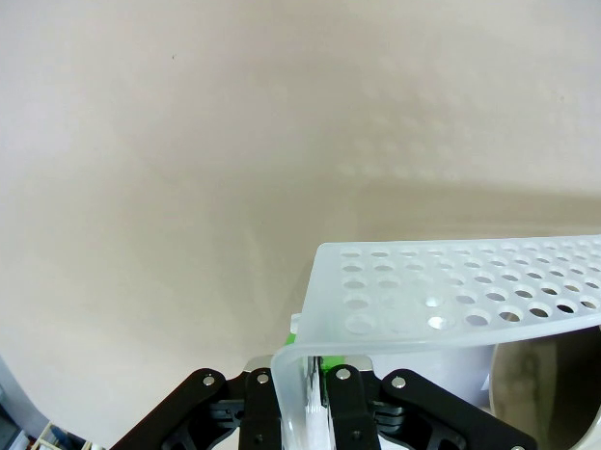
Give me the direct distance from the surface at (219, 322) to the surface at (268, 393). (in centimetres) About 12.4 cm
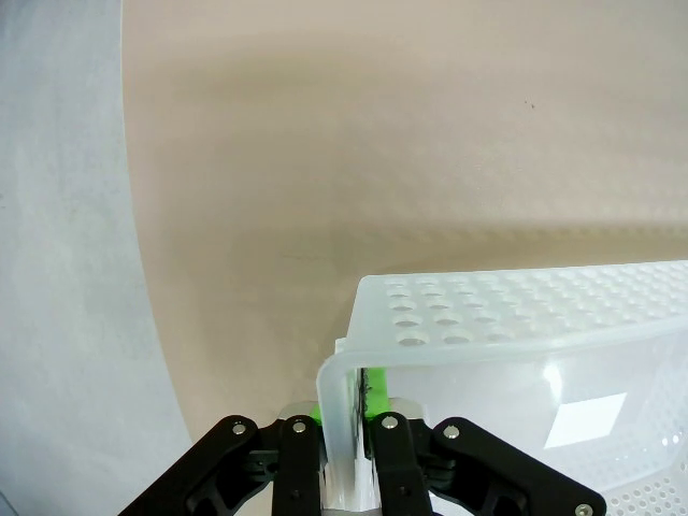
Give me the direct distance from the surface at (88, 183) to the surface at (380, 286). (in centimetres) About 126.8 cm
